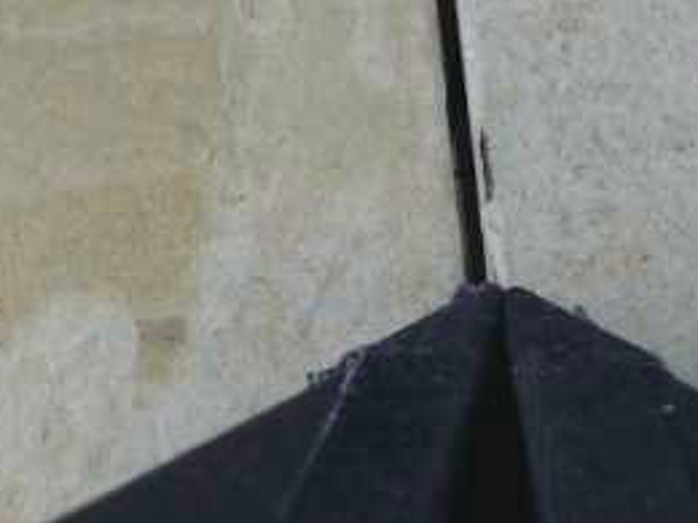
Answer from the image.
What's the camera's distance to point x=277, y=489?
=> ~10.9 centimeters
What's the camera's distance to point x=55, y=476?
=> ~16.9 centimeters
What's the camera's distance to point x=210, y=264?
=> ~17.9 centimeters
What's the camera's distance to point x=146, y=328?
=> ~17.6 centimeters
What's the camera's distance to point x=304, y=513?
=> ~10.5 centimeters
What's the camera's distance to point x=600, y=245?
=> ~17.4 centimeters
